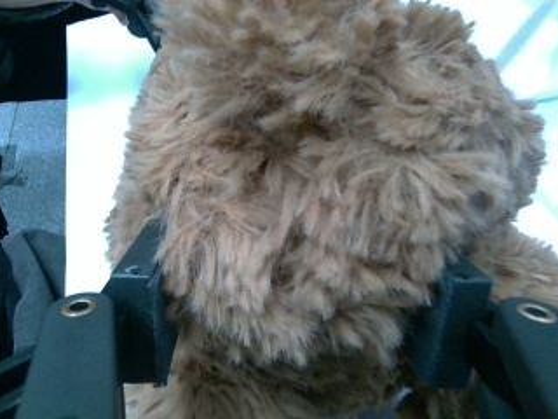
What is the depth value of the spot at pixel x=129, y=60? A rough figure will do. 15 in
Which of the spot at pixel x=136, y=325 and the spot at pixel x=520, y=68 is the camera farther from? the spot at pixel x=520, y=68
What's the camera's distance to the bear at pixel x=328, y=157? A rough figure will do. 3 in
From this vantage point, how far off is the spot at pixel x=176, y=295? A rough figure will do. 3 in
how far apart the spot at pixel x=386, y=281 and the spot at pixel x=129, y=60
A rough figure will do. 15 in
What's the distance to the spot at pixel x=307, y=219 from the camera position? A rough figure will do. 3 in
